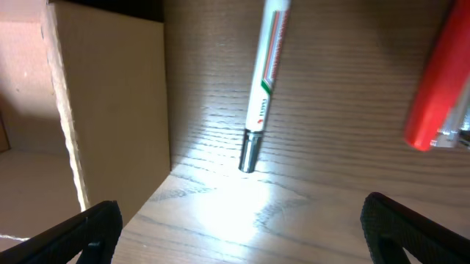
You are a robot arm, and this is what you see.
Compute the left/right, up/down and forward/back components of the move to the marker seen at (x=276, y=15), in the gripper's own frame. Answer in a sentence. It's 1.1 inches to the right, 3.0 inches up and 4.1 inches forward.
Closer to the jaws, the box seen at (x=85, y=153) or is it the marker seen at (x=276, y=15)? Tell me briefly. The nearer one: the box.
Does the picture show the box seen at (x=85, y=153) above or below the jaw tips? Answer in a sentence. In the picture, the box seen at (x=85, y=153) is above the jaw tips.
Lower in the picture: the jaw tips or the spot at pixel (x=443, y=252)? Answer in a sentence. The spot at pixel (x=443, y=252) is lower in the picture.
